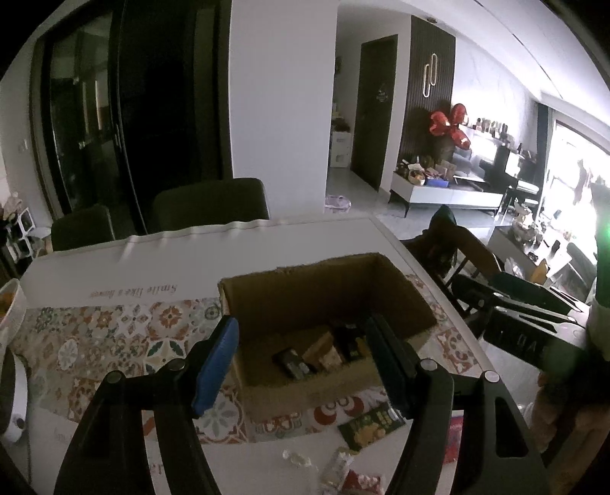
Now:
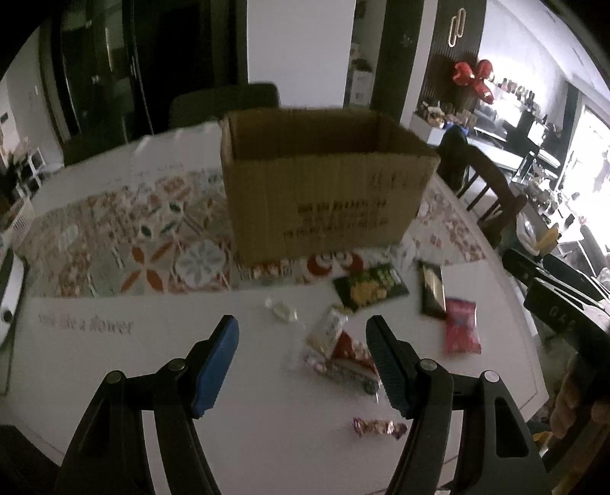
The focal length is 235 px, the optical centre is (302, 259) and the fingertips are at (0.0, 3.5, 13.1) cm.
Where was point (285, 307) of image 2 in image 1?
[300, 458]
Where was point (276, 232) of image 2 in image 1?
[285, 392]
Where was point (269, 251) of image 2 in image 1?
[279, 406]
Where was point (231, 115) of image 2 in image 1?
[225, 284]
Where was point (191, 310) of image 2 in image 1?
[215, 458]
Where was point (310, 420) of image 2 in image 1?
out of view
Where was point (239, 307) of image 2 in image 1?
[259, 456]
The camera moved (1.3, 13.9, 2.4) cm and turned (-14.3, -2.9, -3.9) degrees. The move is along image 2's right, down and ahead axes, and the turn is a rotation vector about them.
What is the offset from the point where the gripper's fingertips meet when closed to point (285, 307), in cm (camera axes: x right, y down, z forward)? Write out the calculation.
Same point in image 1: (300, 458)
Lens distortion: too large to triangulate
Depth by eye ≈ 25.4 cm
Right of the camera = (x - centre x) * depth / focal length = (285 - 302) * 25.4 / 235 = -1.8 cm
Down from the camera = (y - centre y) * depth / focal length = (307 - 259) * 25.4 / 235 = 5.2 cm
From the fingertips = (right, down, depth) - fingertips = (-1.8, 5.2, 25.4) - (0.0, 3.5, 13.1) = (-1.8, 1.7, 12.3) cm
If I closed now, would that point be between the fingertips? no
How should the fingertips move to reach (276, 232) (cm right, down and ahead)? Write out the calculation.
Same point in image 1: (285, 392)
Lens distortion: too large to triangulate
Depth by eye ≈ 25.1 cm
Right of the camera = (x - centre x) * depth / focal length = (276 - 302) * 25.1 / 235 = -2.8 cm
Down from the camera = (y - centre y) * depth / focal length = (232 - 259) * 25.1 / 235 = -2.9 cm
From the fingertips = (right, down, depth) - fingertips = (-2.8, -2.9, 25.1) - (0.0, 3.5, 13.1) = (-2.8, -6.4, 12.0) cm
If I closed now, would that point be between the fingertips? no
